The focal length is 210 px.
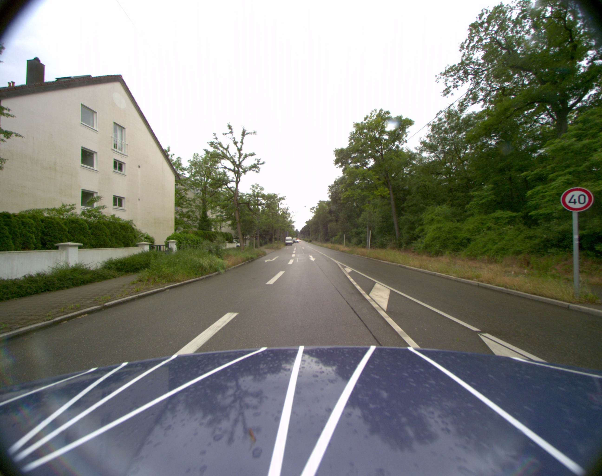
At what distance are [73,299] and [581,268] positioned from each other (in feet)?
60.8

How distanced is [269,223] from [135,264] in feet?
101

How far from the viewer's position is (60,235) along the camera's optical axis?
26.2 ft

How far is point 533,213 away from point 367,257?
10.1 meters

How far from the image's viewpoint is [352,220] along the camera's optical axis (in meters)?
52.9

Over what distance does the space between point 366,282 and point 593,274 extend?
9414mm

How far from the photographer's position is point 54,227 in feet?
25.8

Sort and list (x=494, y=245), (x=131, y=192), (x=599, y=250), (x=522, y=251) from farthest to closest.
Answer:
(x=131, y=192), (x=494, y=245), (x=522, y=251), (x=599, y=250)

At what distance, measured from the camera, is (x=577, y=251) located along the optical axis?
10.2 m

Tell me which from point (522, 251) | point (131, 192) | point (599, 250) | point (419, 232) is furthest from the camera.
point (419, 232)

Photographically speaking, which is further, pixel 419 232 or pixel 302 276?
pixel 419 232

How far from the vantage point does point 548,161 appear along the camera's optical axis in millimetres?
16741

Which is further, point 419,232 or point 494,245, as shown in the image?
point 419,232

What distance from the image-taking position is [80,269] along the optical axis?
7900mm

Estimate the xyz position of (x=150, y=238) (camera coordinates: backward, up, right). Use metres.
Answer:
(-15.97, 0.13, -11.43)

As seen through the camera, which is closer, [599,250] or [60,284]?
[60,284]

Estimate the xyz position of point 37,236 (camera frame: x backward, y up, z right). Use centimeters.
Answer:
(-741, 15, -928)

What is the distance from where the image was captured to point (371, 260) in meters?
16.8

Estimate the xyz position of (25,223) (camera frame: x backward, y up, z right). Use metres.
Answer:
(-7.05, 0.57, -9.23)

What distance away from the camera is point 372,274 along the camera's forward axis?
9800mm

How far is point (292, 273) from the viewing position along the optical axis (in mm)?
10356

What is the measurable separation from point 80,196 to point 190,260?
10828mm

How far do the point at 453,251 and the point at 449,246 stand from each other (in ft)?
1.59
